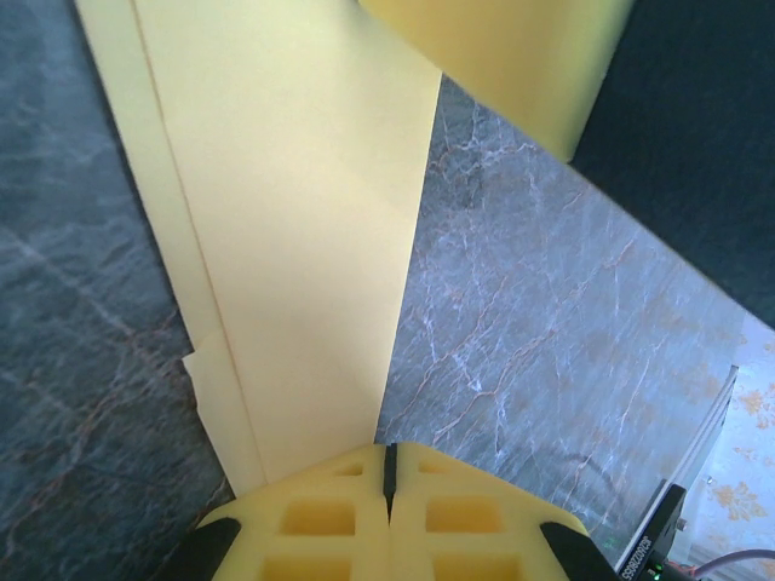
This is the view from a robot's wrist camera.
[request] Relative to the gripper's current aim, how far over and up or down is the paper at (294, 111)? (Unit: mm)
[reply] left: 12, up: 66
